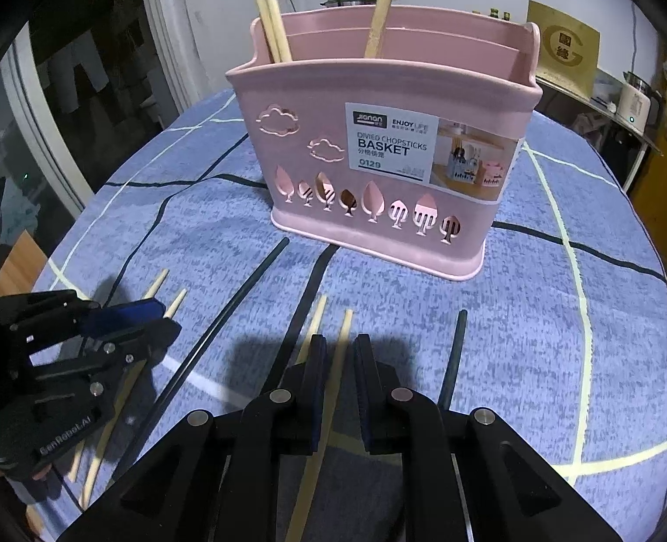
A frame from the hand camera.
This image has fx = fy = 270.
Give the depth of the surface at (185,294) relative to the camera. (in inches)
Depth: 6.2 inches.
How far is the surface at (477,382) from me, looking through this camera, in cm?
The camera is 10.6 centimetres from the surface at (477,382).
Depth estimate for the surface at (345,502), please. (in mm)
Somewhere near 83 millimetres.
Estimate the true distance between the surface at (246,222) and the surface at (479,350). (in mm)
Roughly 171 millimetres in a straight line.
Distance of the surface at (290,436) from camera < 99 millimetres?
yes
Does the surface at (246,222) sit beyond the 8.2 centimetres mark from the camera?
yes
